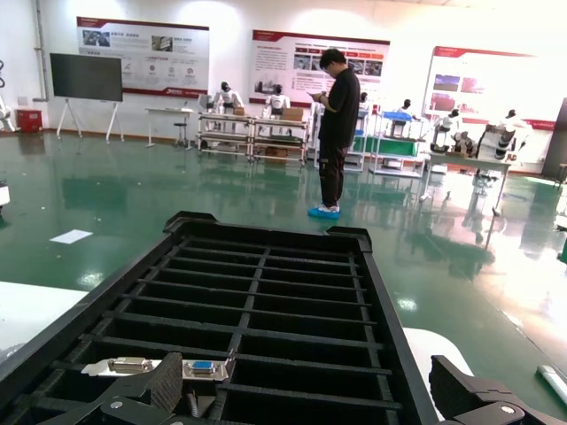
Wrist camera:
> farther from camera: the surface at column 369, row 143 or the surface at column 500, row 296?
The surface at column 369, row 143
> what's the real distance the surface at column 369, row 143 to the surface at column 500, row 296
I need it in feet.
13.7 ft
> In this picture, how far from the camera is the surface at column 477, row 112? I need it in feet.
20.2 ft
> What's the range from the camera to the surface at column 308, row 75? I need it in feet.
20.7 ft
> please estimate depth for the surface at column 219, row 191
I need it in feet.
13.9 ft
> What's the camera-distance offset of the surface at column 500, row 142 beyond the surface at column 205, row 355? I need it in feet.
12.3 ft
